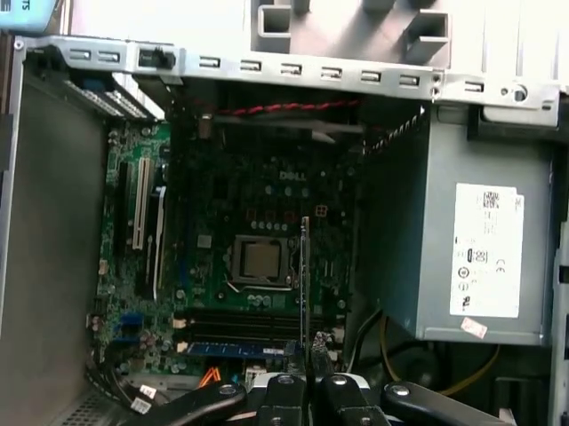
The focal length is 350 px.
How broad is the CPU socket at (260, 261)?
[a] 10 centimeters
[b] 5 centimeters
[b] 5 centimeters
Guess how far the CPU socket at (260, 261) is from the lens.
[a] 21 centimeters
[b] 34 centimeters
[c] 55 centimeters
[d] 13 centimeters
[b] 34 centimeters
